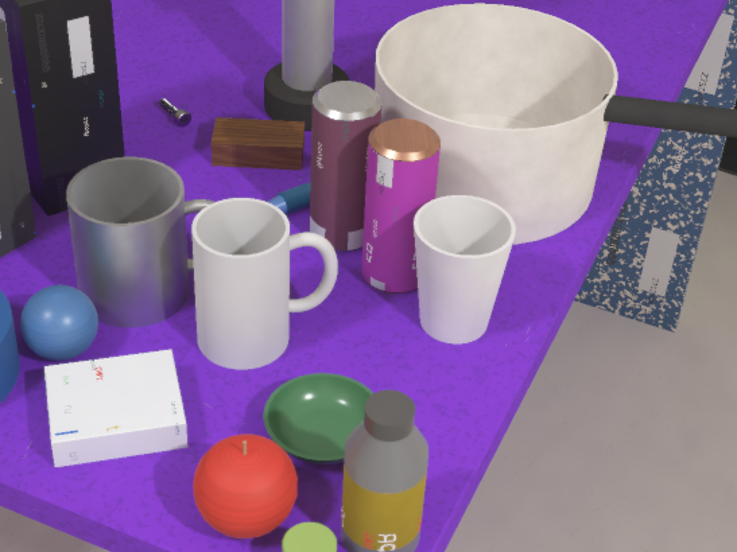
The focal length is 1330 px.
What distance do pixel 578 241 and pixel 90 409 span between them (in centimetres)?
43.2

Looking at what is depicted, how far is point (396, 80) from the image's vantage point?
45.99 inches

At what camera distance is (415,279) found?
40.70 inches

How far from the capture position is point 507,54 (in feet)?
3.922

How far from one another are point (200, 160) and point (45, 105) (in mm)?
172

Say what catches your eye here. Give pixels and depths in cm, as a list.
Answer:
- can (396, 201): 97.9 cm
- mug (134, 255): 95.5 cm
- pot (532, 89): 120.6 cm

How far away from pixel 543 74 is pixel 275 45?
0.286 metres

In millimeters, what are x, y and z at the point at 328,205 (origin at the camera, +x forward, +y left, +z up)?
(1046, 32, 56)

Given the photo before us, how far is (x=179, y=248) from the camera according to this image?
3.226 ft

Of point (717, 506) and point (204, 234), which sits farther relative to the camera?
point (717, 506)

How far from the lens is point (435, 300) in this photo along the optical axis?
3.197ft

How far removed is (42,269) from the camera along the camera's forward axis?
104.5cm

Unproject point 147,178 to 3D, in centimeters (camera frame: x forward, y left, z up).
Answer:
(100.8, 16.7, 7.4)

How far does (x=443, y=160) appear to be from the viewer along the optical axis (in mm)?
1050

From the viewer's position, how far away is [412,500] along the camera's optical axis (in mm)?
810

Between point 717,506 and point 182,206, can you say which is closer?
point 182,206

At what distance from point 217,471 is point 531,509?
3.703 ft
